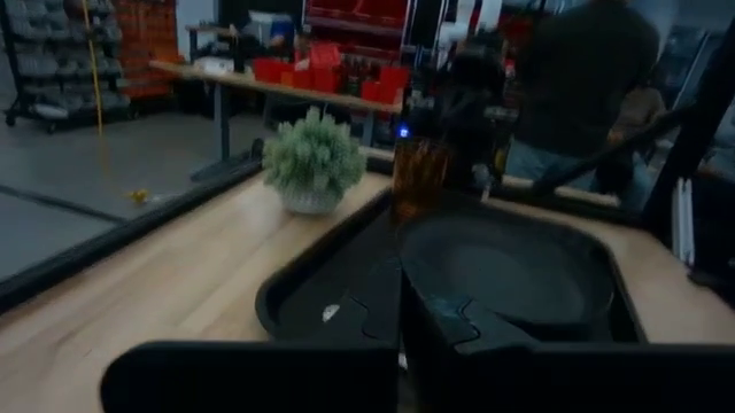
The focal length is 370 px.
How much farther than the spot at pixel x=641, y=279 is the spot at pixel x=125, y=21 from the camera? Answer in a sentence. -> The extra depth of the spot at pixel x=125, y=21 over the spot at pixel x=641, y=279 is 301 cm.
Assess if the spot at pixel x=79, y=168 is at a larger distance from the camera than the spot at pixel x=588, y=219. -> yes
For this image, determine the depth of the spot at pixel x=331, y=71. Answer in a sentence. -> The photo places the spot at pixel x=331, y=71 at a depth of 211 cm.
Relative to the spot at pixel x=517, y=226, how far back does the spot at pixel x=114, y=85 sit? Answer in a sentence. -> Seen from the camera, the spot at pixel x=114, y=85 lies further off than the spot at pixel x=517, y=226 by about 302 cm.
